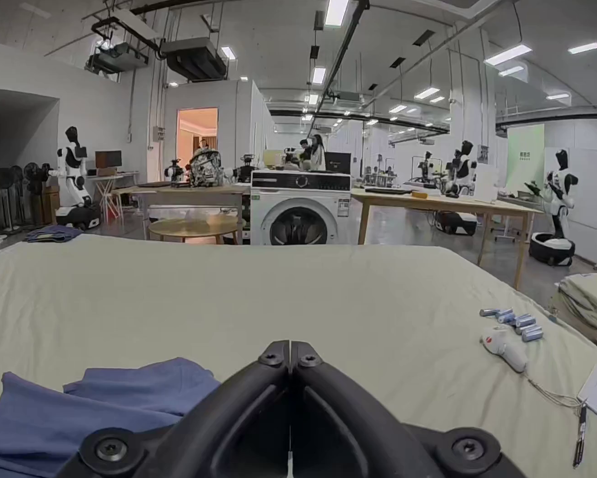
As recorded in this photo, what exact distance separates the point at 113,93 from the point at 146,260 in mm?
6190

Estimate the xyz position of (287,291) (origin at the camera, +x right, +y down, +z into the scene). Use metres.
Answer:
(-0.028, 0.134, 0.651)

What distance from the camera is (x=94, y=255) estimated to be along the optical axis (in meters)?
0.750

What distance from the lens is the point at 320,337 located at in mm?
473

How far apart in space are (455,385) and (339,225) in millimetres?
1232

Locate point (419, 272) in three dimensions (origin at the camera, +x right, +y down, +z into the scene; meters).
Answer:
(0.397, 0.112, 0.786)

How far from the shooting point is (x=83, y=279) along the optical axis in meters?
0.572

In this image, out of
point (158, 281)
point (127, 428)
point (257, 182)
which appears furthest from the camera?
point (257, 182)

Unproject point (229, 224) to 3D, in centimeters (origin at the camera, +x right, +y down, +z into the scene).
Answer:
(-51.4, -10.4, 188.0)

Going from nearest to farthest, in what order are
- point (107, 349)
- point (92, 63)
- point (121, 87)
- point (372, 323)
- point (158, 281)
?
point (107, 349)
point (372, 323)
point (158, 281)
point (92, 63)
point (121, 87)

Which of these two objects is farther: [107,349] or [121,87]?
[121,87]

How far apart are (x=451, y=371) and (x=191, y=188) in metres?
1.644

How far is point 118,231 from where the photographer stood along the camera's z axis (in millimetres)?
3032

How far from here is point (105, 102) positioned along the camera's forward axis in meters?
4.118

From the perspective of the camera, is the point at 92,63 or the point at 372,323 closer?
the point at 372,323

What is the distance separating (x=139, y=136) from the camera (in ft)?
16.351

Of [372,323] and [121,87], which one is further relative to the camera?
[121,87]

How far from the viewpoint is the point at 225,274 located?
727 mm

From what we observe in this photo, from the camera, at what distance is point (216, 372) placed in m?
0.363

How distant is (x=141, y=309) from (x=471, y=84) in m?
7.426

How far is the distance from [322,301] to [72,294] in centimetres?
65.3

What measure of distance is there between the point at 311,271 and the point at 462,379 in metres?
0.526

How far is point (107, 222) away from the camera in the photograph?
136.81 inches
